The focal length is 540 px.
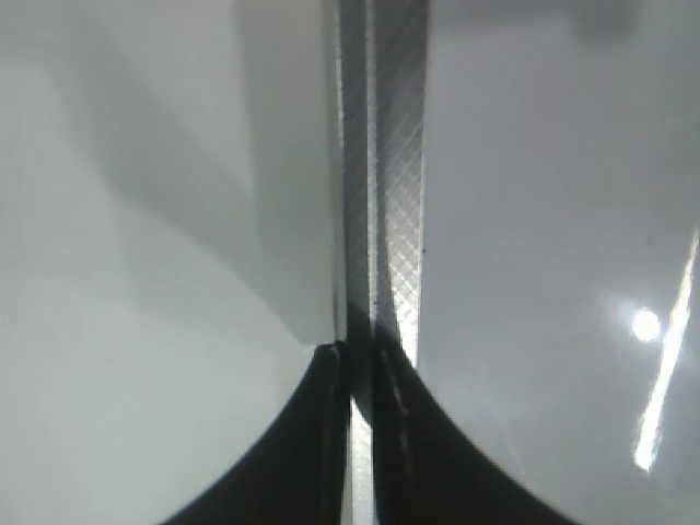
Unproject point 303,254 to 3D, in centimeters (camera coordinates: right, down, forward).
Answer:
(-1.1, 0.2, 12.3)

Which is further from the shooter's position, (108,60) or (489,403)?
(489,403)

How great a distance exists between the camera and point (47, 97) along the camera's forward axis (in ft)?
0.317

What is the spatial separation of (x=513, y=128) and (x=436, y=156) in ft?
0.057

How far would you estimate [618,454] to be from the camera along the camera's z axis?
6.65 inches

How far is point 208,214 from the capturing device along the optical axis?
11.2 centimetres

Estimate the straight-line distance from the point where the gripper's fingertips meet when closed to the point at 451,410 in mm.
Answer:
39

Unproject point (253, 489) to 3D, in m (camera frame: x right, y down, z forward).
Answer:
(-0.012, 0.030, 0.067)

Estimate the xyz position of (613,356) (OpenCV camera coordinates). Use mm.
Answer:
(73, 31, 151)

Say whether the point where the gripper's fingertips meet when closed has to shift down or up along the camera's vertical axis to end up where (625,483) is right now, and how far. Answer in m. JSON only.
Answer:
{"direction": "down", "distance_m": 0.042}

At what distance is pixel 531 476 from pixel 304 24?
0.145 metres

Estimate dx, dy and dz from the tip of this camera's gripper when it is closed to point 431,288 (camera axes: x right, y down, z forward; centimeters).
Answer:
(1.7, -2.5, 1.1)

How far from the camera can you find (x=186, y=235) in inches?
4.44

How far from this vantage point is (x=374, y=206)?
11.4 centimetres

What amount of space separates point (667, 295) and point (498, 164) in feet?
0.213

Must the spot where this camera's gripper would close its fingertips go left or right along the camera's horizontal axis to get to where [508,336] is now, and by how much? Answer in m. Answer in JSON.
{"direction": "right", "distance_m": 0.039}

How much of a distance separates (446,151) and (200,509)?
0.083 metres

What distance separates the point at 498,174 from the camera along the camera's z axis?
12.0cm

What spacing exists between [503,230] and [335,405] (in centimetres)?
6.1

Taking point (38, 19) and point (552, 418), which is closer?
point (38, 19)

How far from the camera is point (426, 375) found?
14.1 cm

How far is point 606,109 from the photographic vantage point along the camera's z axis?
118 millimetres

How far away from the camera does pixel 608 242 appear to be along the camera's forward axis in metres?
0.134

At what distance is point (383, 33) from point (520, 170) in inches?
1.73

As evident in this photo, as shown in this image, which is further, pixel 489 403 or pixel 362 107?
pixel 489 403
